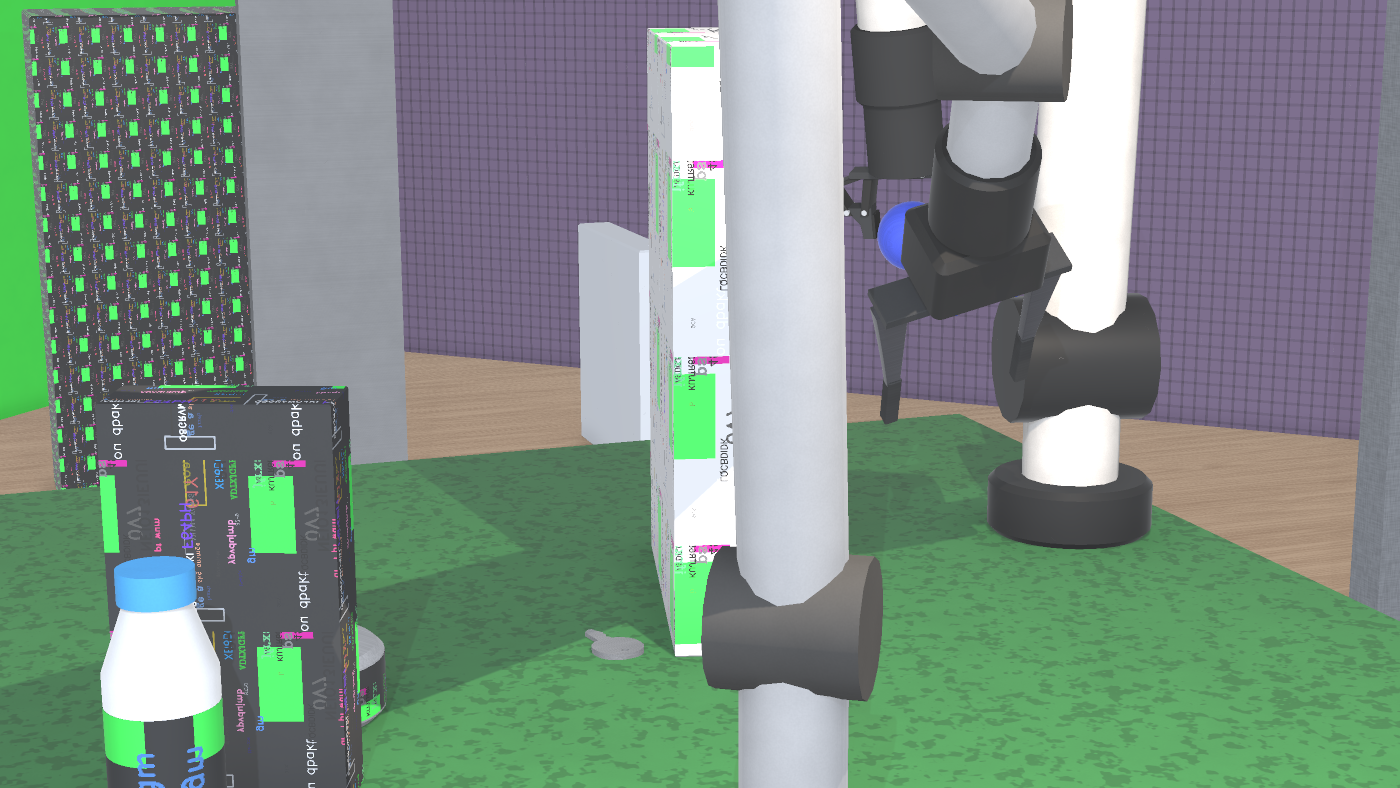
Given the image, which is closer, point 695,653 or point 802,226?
point 802,226

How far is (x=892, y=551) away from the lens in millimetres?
1290

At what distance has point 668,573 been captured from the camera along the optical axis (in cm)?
114.3

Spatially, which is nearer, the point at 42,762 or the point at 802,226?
the point at 802,226

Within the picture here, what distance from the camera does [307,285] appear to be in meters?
3.236

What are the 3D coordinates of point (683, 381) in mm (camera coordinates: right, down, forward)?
(-8, -6, 1072)

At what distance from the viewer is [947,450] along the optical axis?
5.052 ft

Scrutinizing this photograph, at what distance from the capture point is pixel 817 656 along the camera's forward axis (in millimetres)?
753

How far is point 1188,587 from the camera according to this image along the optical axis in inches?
47.92

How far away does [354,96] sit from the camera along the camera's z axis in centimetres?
320.3

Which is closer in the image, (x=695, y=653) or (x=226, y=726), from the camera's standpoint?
(x=226, y=726)

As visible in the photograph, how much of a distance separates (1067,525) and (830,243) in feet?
2.004

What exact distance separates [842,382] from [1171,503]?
3165 millimetres

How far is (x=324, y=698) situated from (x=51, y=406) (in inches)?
121.76

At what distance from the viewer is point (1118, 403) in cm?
129.4

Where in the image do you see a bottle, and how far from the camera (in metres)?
(161,683), 0.797 metres

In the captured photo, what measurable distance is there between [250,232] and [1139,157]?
1.963 meters

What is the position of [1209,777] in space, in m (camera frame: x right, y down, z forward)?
(0.227, 0.171, 0.944)
